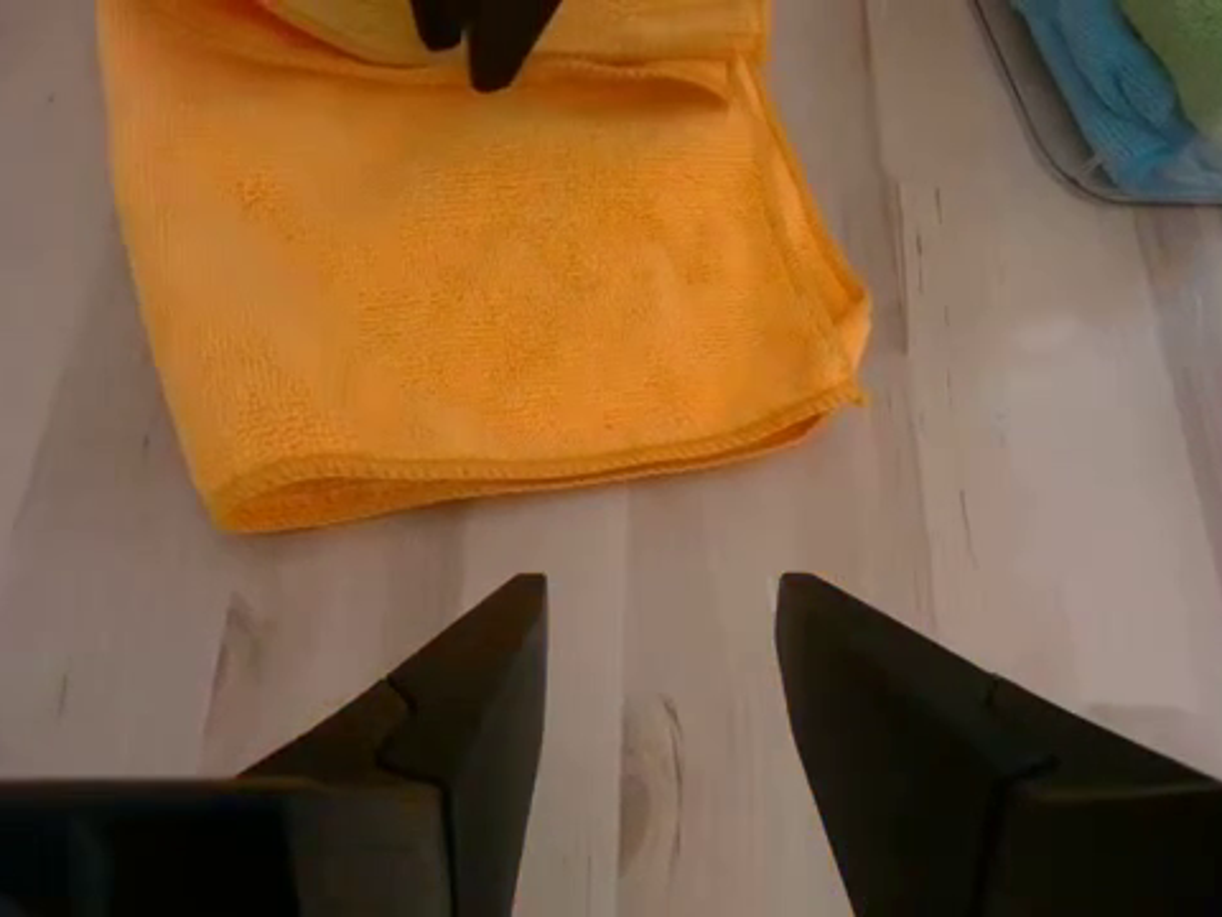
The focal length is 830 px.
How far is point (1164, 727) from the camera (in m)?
0.242
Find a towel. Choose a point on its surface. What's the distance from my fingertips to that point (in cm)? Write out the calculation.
Where the fingertips would meet: pixel (676, 606), depth ≈ 10.9 cm
Towel: pixel (479, 284), depth ≈ 22.3 cm
Forward = object depth - fingertip depth = 22.3 - 10.9 = 11.4 cm
Right of the fingertips ≈ -4.2 cm
Down from the fingertips ≈ -6.7 cm
Distance = sqrt(forward^2 + right^2 + down^2) = sqrt(11.4^2 + (-4.2)^2 + (-6.7)^2) = 13.9 cm
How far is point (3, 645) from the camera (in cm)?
16.6
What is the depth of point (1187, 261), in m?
0.321
